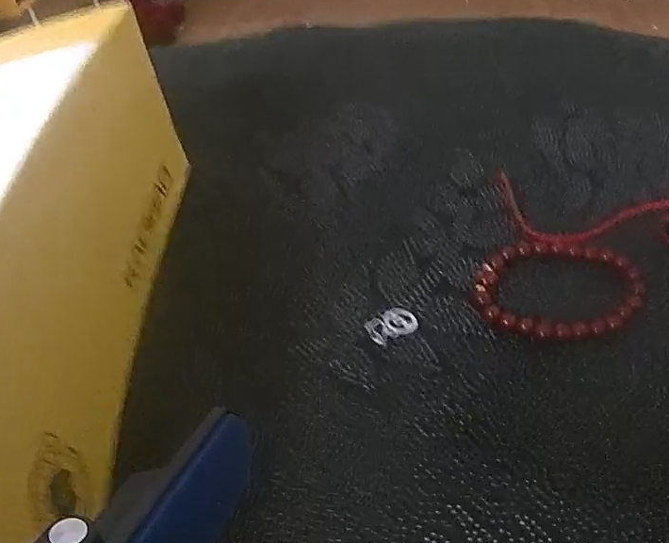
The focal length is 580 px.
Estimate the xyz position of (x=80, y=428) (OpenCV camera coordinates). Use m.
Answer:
(-0.101, 0.060, 0.204)

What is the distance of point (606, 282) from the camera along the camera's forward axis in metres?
0.236

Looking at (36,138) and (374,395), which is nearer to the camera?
(36,138)

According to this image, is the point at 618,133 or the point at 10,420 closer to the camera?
the point at 10,420

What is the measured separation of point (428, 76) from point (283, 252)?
16.0cm

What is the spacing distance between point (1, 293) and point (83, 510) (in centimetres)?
8.6

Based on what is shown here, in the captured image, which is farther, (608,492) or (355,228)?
(355,228)

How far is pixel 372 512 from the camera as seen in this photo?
197 mm

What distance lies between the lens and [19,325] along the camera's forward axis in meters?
0.175

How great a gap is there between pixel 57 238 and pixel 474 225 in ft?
0.610

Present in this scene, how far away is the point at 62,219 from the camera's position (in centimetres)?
20.5

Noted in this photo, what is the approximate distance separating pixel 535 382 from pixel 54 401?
18.3 cm

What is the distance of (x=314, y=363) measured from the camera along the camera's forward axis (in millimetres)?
240

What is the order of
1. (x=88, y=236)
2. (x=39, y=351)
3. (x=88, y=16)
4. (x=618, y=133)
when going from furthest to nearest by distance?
(x=618, y=133)
(x=88, y=16)
(x=88, y=236)
(x=39, y=351)

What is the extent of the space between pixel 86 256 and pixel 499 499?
18.3 cm

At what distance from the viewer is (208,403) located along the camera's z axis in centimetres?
23.7

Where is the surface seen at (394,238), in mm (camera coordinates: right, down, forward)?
(28, -16, 274)

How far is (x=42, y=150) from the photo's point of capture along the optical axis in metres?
0.191

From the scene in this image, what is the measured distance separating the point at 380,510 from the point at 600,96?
0.894 feet

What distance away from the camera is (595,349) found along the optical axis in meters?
0.218

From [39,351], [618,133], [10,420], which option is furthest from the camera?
[618,133]

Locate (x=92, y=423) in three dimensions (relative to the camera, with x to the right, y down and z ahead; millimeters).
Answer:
(-100, 60, 214)

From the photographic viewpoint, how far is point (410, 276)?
0.848 ft
